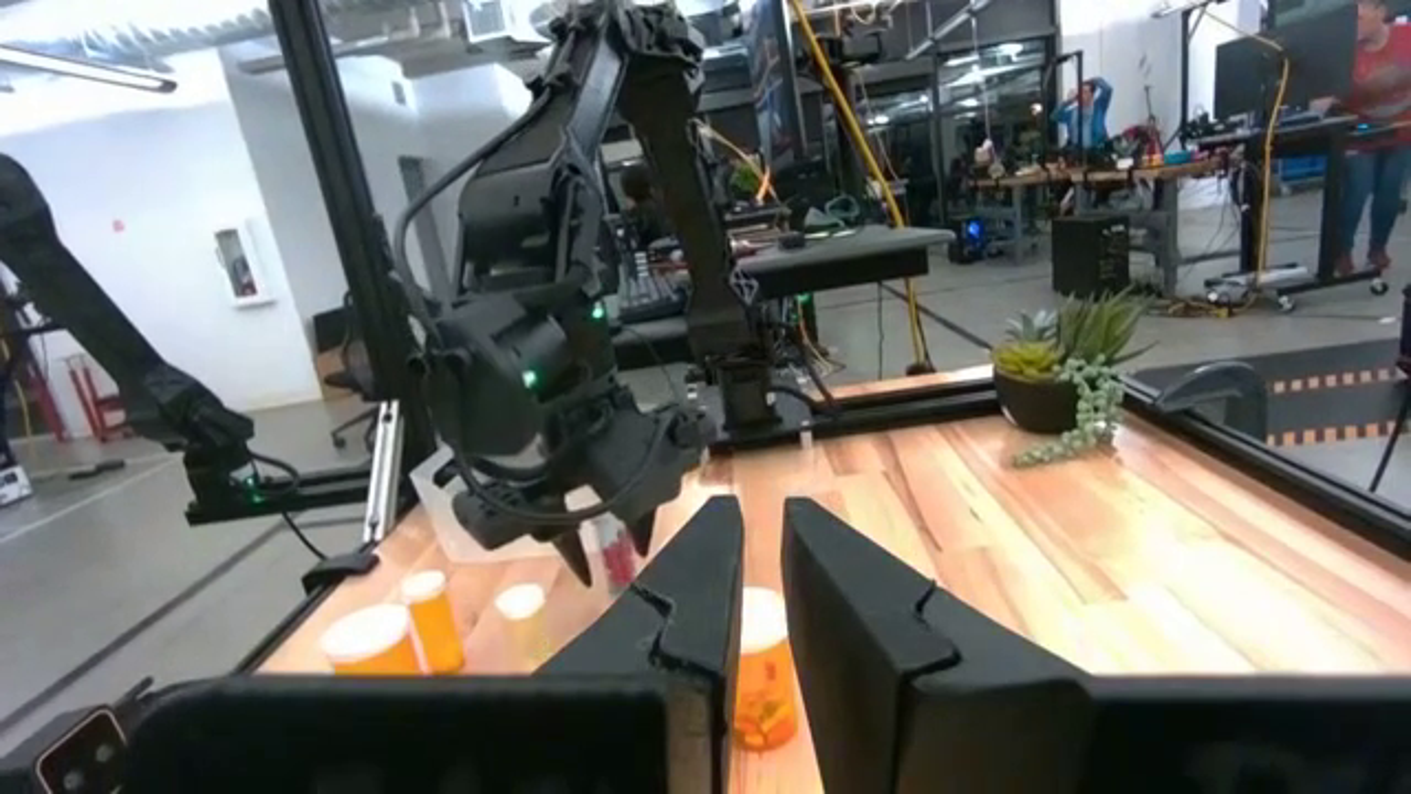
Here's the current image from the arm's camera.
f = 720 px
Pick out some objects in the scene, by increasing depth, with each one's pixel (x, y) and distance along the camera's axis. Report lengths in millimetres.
1. wooden workbench: [1149, 554]; 462 mm
2. potted succulent plant: [1054, 371]; 659 mm
3. black desk: [869, 254]; 1218 mm
4. black desk: [1330, 137]; 3544 mm
5. black computer monitor: [1319, 49]; 3575 mm
6. black speaker box: [1090, 252]; 4149 mm
7. wooden workbench: [1046, 175]; 4399 mm

